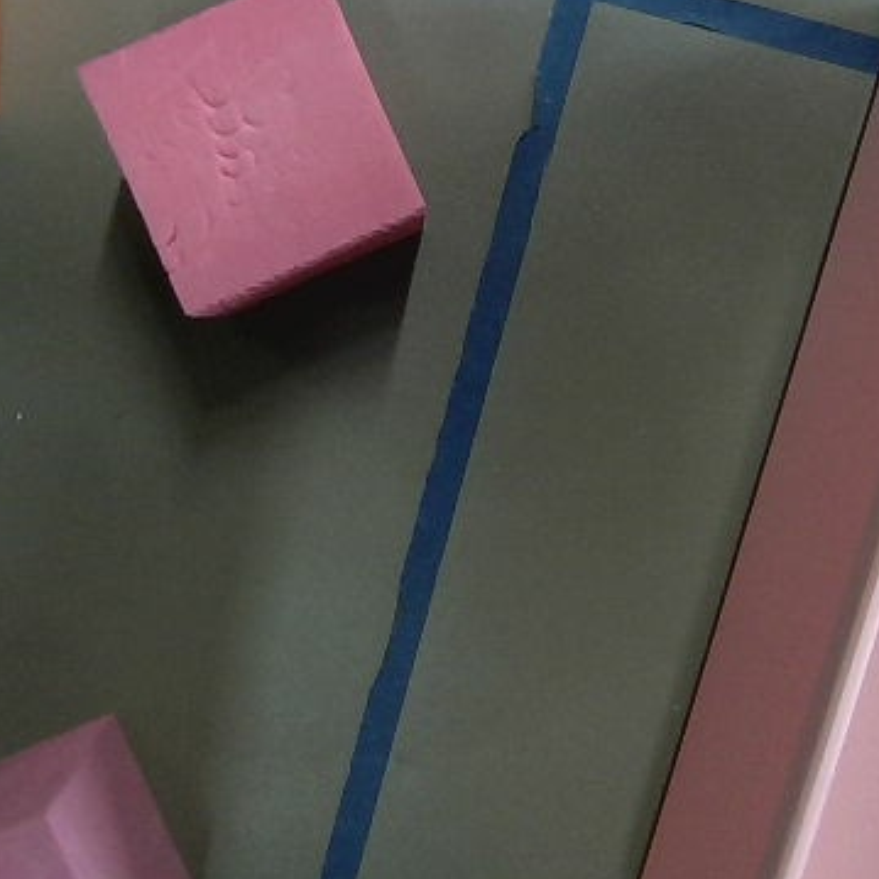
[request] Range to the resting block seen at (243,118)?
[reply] Estimated at 24.4 centimeters.
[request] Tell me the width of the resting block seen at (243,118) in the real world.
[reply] About 5.7 centimeters.
